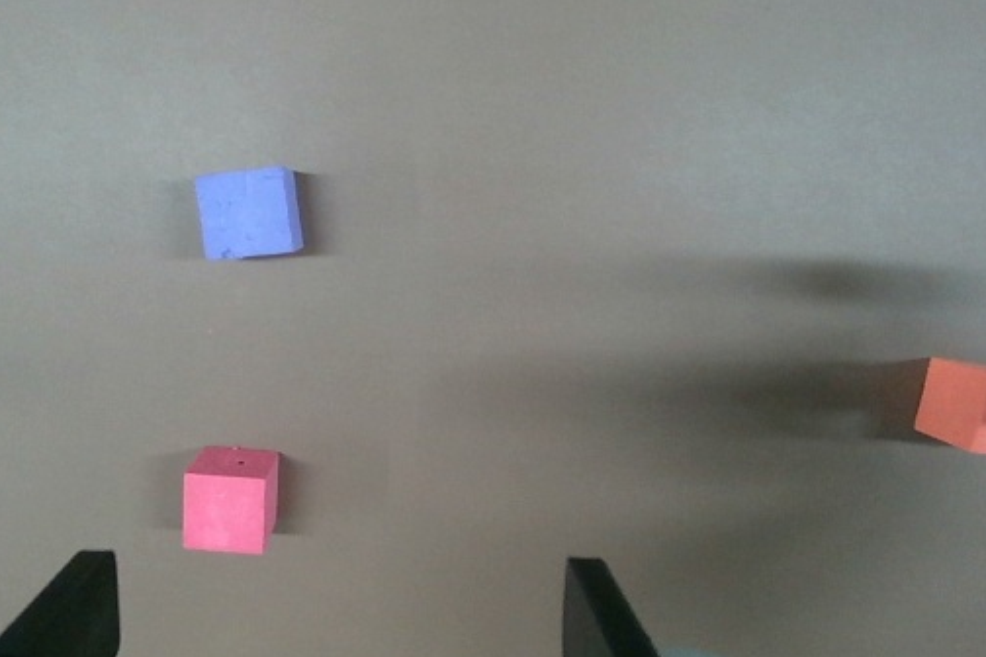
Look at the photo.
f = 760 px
Query: Tell me how to nudge the arm so it's aiming right at the purple-blue block at (251,216). (in m) Return JSON. Use signs: + is right and down.
Result: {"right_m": -0.086, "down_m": -0.097}
Query: In the approach direction, what's the distance between the fingertips and the pinkish-red block at (229,481) (m)? Return JSON.
Result: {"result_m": 0.379}
Query: What is the forward (approach-axis) distance from the jaw tips to the purple-blue block at (251,216) (m)? Return JSON.
Result: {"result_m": 0.369}
Query: sideways move needed to align with the pinkish-red block at (229,481) (m)? Return JSON. Positive means right.
Result: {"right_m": -0.106}
